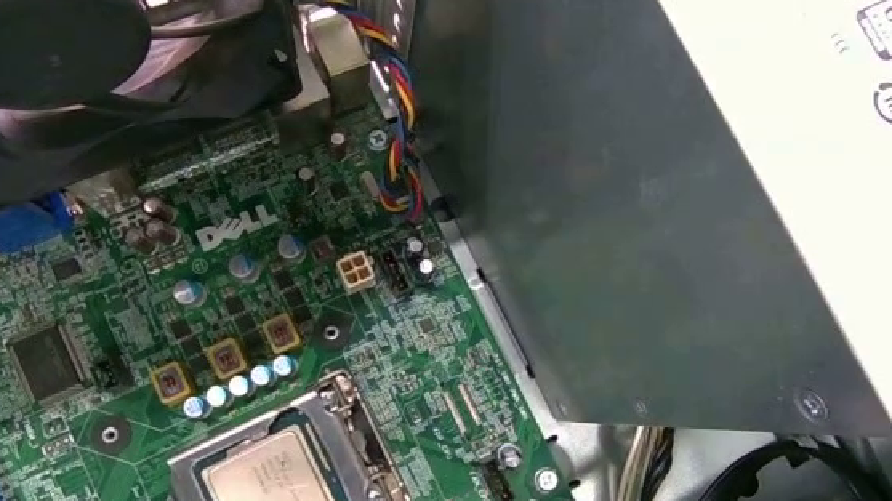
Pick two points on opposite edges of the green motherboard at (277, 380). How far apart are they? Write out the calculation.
Real size ≈ 15.8 cm
Endpoints: (4, 494), (472, 299)
Apparent size = √((472 - 4)² + (494 - 299)²) = 507 px
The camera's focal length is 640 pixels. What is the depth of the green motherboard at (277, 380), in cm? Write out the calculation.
Distance = focal length · real size / apparent size = 640 · 15.8 / 507 = 19.9 cm
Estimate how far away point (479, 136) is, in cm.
17.7
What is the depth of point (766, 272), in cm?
9.3
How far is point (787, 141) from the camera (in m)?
0.088
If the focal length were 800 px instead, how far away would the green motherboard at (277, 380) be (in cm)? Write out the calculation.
Distance = focal length · real size / apparent size = 800 · 15.8 / 507 = 24.9 cm
